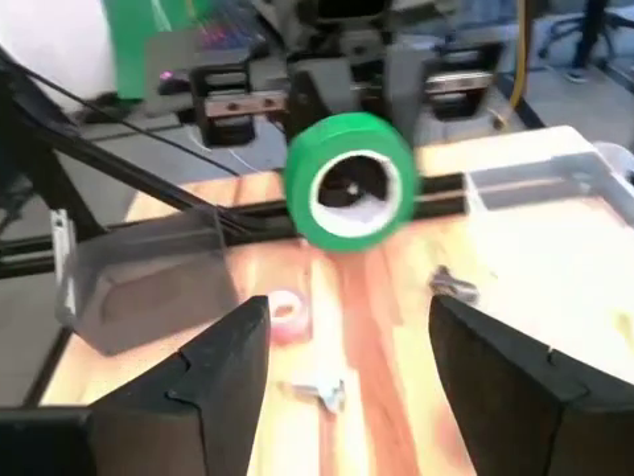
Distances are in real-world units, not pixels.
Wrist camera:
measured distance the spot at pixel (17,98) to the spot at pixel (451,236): 55.0cm
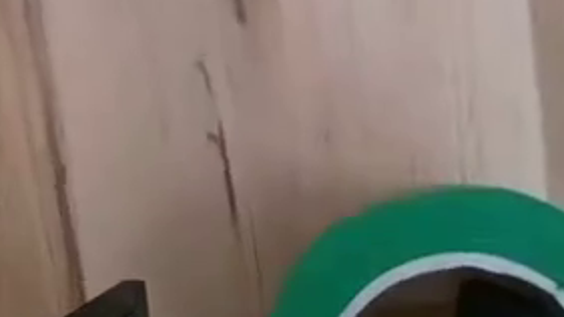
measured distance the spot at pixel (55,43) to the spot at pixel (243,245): 5.7cm
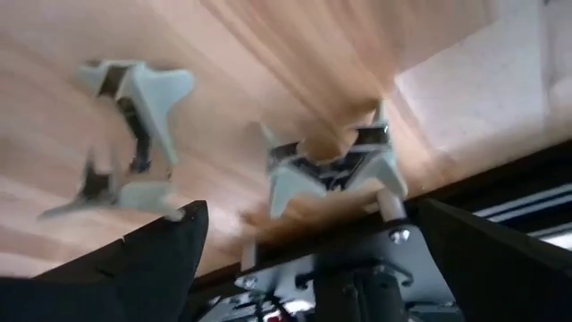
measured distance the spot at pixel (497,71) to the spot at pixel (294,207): 11.1cm
